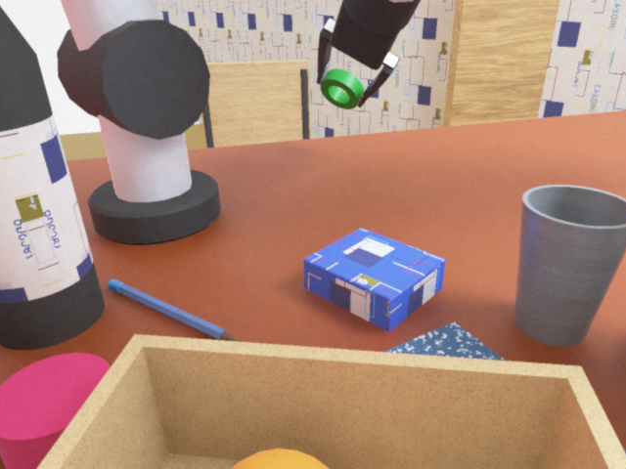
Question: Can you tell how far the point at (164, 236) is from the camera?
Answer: 46.4 cm.

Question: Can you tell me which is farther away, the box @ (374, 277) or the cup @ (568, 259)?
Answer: The box.

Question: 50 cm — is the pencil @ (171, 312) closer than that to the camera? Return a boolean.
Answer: True

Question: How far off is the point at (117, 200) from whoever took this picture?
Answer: 47.7 cm.

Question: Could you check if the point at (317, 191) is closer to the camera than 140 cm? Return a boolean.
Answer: True

